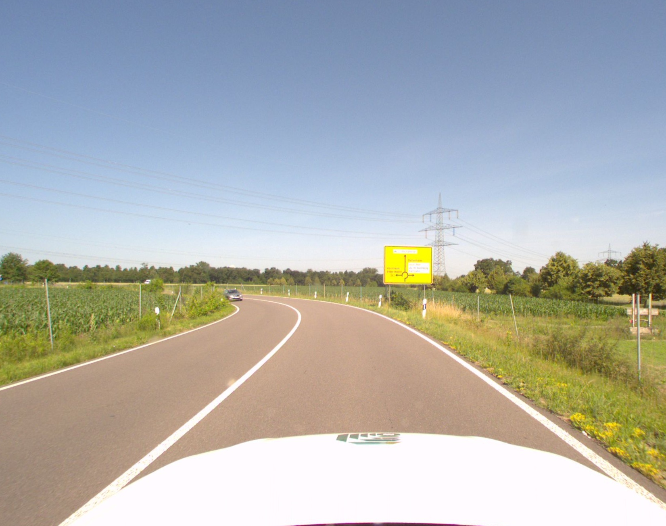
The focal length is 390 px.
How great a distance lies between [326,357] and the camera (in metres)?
8.67

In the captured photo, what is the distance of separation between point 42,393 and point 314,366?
4373 millimetres

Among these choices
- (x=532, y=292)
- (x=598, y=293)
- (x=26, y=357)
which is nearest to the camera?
(x=26, y=357)

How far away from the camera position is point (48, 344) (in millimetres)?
10480

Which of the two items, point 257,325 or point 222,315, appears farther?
point 222,315

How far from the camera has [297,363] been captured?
803 cm

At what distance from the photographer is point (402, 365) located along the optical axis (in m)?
7.44

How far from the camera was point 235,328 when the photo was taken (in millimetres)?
16263

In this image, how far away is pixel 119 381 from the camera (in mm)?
7028

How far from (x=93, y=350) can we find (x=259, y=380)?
236 inches

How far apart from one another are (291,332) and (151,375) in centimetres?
652

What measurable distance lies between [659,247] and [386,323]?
125ft

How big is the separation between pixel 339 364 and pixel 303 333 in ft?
18.6

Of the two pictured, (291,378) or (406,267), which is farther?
(406,267)

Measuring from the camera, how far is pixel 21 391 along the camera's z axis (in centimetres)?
656

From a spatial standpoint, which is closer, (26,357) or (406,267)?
(26,357)

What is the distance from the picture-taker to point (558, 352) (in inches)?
328

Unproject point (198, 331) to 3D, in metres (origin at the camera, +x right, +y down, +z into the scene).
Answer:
(-5.26, 2.70, 15.88)

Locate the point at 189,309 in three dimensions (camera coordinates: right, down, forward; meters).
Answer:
(-8.08, 2.63, 22.96)

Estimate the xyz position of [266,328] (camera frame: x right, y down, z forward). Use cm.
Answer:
(-263, 262, 1598)

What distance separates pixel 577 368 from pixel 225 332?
1164 cm

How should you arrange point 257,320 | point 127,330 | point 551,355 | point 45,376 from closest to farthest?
point 45,376 → point 551,355 → point 127,330 → point 257,320

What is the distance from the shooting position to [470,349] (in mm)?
8766
